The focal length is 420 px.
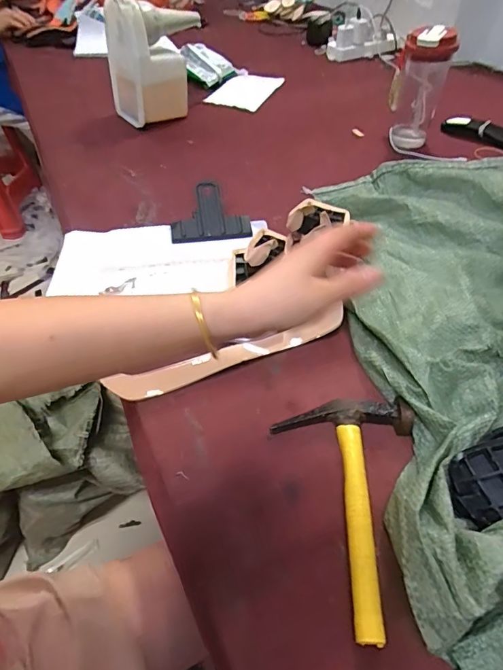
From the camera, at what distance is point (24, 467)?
740 millimetres

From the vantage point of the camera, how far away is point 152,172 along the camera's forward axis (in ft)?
2.492

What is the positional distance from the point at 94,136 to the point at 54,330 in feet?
2.352

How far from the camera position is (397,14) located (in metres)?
1.226

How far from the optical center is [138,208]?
0.686 metres

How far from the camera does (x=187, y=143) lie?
83.5 centimetres

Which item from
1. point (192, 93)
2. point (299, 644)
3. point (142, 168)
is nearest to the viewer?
point (299, 644)

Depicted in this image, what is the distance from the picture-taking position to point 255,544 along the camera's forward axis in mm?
355

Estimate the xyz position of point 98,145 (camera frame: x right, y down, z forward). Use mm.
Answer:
(-304, -378, 846)

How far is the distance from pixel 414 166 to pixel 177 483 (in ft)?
1.886

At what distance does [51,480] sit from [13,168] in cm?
157.9

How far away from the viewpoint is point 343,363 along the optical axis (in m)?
0.468

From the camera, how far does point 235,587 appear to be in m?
0.334

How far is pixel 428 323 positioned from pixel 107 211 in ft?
1.723

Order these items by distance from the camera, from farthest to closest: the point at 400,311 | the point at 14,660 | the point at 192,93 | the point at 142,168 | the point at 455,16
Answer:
the point at 455,16 > the point at 192,93 > the point at 142,168 > the point at 400,311 > the point at 14,660

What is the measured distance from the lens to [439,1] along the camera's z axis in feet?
3.643

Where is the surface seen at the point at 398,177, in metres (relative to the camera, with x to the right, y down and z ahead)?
(0.231, -0.247, 0.665)

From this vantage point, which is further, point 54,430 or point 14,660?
point 54,430

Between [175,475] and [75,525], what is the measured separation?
75.6 cm

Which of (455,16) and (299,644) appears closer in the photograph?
(299,644)

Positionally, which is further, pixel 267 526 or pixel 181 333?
pixel 267 526

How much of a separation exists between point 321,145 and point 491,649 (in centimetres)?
82.3

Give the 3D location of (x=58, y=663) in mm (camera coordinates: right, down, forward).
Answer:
(-166, 281, 363)
